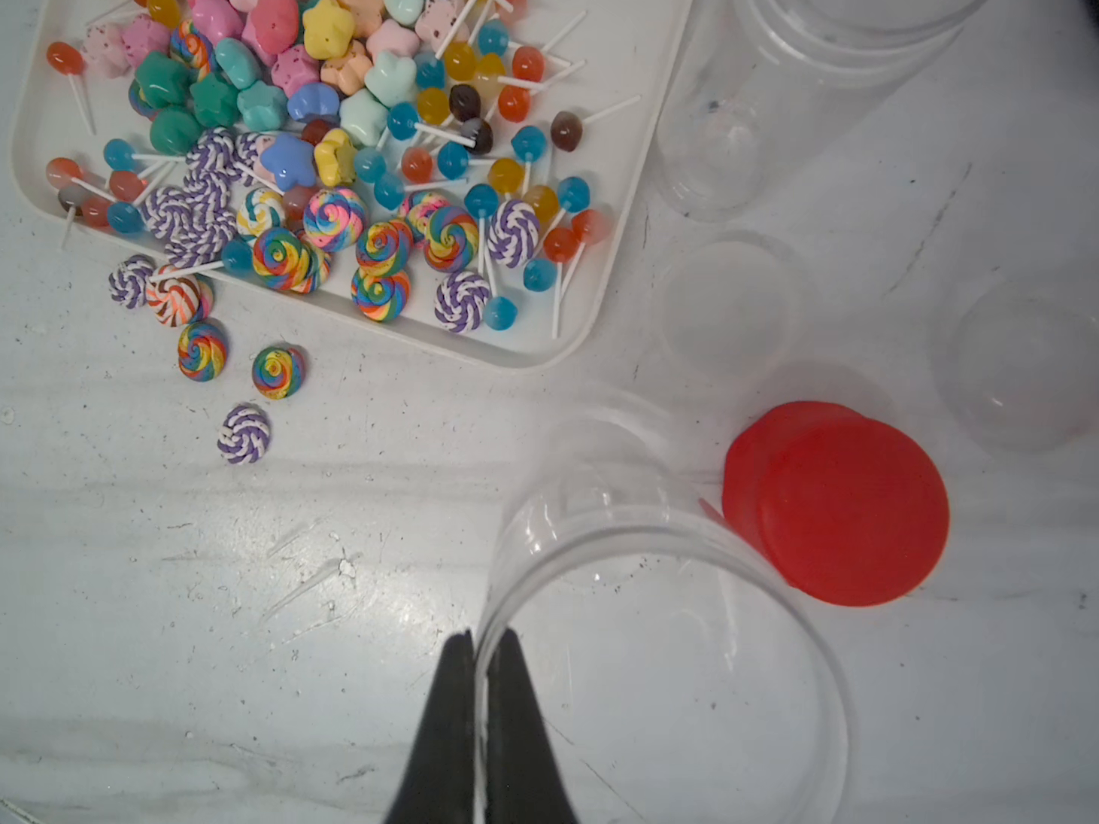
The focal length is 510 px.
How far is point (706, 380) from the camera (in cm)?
21.9
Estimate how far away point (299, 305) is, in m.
0.234
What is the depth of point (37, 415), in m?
0.268
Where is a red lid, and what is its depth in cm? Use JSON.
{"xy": [834, 496], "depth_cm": 18.3}
